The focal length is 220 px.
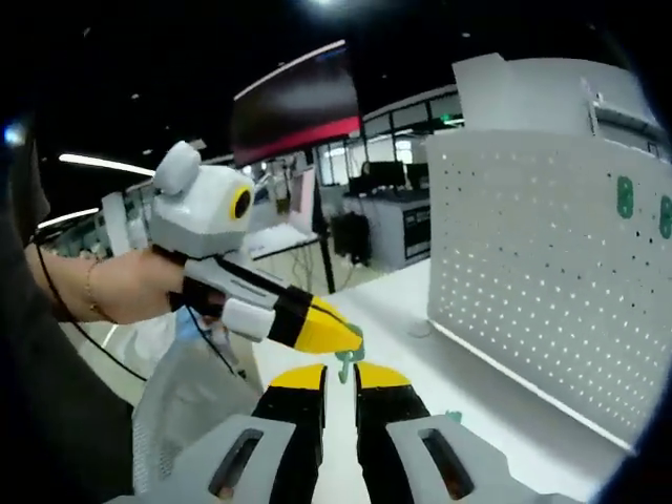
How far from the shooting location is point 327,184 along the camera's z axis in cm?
572.5

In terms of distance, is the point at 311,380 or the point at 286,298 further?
the point at 286,298

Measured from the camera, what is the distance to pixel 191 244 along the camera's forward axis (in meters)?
0.116

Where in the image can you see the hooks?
[625, 196]

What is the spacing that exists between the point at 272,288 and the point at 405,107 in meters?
4.795

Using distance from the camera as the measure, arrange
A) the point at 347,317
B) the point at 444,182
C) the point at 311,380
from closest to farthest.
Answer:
the point at 311,380 < the point at 444,182 < the point at 347,317

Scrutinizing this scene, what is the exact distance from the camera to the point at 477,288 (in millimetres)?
311

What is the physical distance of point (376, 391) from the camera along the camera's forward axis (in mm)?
76

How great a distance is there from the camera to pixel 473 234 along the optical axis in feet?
0.973

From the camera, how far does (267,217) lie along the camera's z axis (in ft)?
14.484

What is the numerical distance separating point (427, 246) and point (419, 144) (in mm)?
2306

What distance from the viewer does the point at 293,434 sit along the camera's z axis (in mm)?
49

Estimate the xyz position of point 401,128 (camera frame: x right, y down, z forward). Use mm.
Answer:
(1266, -2707, 3883)

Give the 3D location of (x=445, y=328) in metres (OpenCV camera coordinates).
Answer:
(0.213, 0.137, 0.399)

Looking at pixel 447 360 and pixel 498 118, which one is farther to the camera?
pixel 498 118

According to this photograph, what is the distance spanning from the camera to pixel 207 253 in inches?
5.25

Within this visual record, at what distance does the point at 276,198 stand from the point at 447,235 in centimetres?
468.9
